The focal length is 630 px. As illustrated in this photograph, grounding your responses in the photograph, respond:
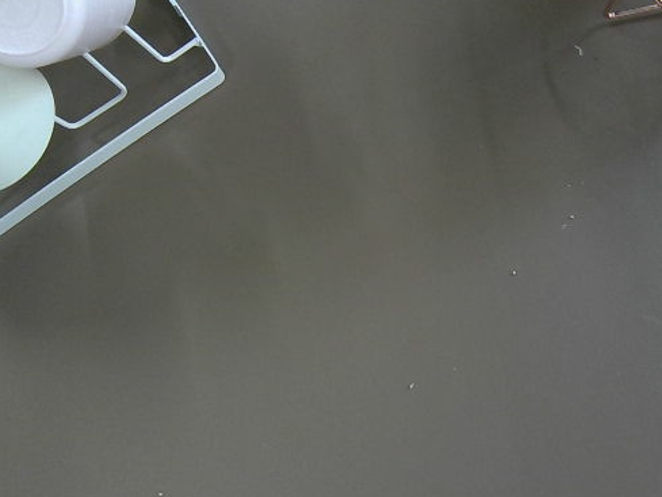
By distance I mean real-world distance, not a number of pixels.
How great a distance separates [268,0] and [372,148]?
12.4 cm

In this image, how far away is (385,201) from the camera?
0.394 m

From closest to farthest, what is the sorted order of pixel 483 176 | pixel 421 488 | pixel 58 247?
pixel 421 488 → pixel 483 176 → pixel 58 247

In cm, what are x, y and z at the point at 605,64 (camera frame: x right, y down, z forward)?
(17.3, -11.6, 39.0)

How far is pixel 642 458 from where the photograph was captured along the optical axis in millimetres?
350

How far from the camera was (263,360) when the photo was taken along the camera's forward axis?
0.388 metres

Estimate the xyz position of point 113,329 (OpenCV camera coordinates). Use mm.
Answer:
(-137, 51, 403)

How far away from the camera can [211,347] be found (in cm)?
39.3

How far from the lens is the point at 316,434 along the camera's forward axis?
0.376 meters

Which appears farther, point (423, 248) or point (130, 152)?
point (130, 152)

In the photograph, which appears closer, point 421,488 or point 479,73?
point 421,488

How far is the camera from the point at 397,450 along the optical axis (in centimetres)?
36.9

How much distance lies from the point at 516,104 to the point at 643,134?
8.0cm

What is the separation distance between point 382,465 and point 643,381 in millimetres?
161

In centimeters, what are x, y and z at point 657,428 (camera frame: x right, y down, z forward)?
(18.9, 10.4, 35.2)

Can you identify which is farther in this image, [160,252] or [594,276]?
[160,252]

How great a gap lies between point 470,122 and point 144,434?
27.9cm

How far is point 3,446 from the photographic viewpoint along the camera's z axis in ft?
1.311

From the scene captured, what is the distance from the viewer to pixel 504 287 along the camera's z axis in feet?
1.233

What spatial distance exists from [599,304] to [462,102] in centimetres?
15.0

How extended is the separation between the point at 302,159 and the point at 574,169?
17.0cm

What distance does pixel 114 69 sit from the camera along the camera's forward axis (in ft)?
1.408

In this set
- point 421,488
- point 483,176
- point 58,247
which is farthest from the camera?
point 58,247
